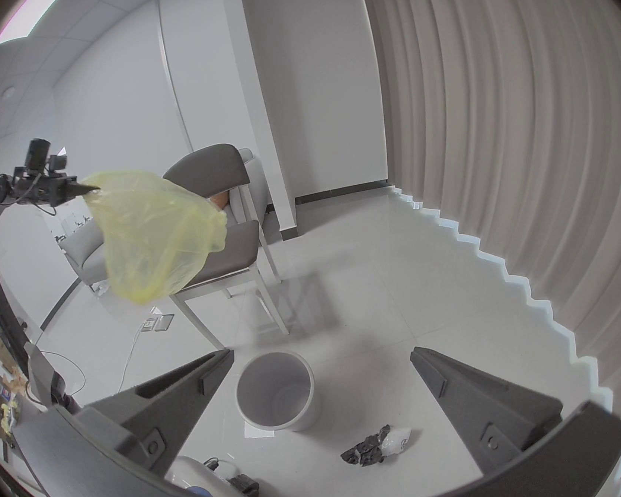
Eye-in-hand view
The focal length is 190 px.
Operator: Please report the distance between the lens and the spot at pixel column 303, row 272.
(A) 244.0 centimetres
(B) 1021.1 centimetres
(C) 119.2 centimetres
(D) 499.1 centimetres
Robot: (C) 119.2 centimetres
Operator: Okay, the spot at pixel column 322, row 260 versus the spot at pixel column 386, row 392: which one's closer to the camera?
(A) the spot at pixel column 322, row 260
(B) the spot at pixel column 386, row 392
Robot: (B) the spot at pixel column 386, row 392
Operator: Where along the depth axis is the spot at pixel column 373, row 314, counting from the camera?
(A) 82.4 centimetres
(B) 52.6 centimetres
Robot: (A) 82.4 centimetres
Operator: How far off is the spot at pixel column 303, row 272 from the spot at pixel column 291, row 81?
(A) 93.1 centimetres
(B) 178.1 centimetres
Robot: (B) 178.1 centimetres
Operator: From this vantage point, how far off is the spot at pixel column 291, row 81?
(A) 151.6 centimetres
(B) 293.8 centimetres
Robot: (A) 151.6 centimetres
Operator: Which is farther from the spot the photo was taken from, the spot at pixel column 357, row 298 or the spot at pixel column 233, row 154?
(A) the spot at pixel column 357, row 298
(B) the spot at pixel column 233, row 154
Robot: (A) the spot at pixel column 357, row 298
